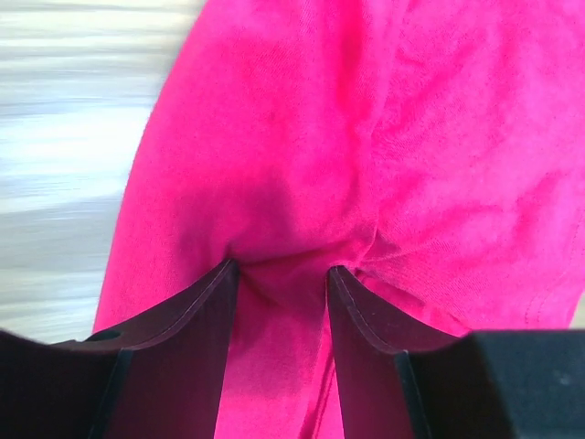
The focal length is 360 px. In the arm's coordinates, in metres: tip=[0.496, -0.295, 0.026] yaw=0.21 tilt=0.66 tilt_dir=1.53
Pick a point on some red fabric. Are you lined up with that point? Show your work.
Red fabric: at (395, 141)
Going straight down, the gripper lands at: (278, 267)
Error right in the picture ≈ 0.051 m
Error up in the picture ≈ 0.052 m
Picture right, in the arm's axes = (cos(yaw), sin(yaw)) = (cos(0.21), sin(0.21)) = (0.978, 0.208)
Picture up, in the arm's axes = (-sin(yaw), cos(yaw)) = (-0.208, 0.978)
Move = error right × picture right + error up × picture up = 0.051 × (0.978, 0.208) + 0.052 × (-0.208, 0.978) = (0.039, 0.061) m
Goal = tip + move = (0.496, -0.295) + (0.039, 0.061) = (0.535, -0.234) m
Distance to move = √(0.039² + 0.061²) = 0.072 m
Lined up (within 0.02 m)? 0.072 ≥ 0.02, so no
